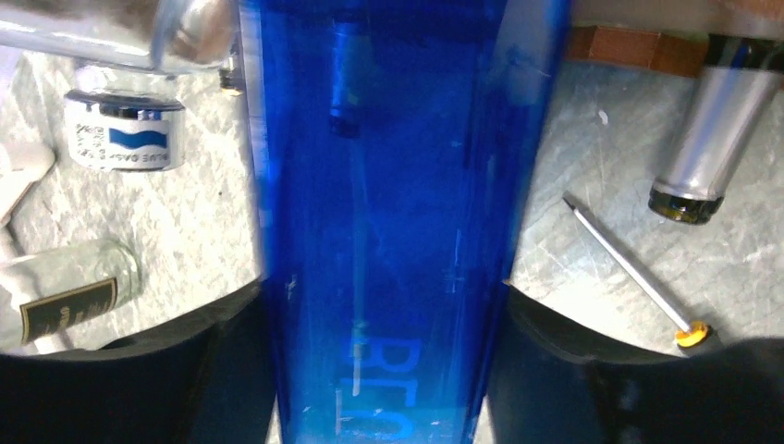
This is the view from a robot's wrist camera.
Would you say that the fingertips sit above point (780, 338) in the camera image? Yes
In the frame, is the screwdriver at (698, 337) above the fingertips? No
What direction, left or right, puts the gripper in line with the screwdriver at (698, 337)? Right
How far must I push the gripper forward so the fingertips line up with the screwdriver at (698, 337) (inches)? 0.3 in
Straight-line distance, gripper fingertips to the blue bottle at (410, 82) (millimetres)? 85 mm
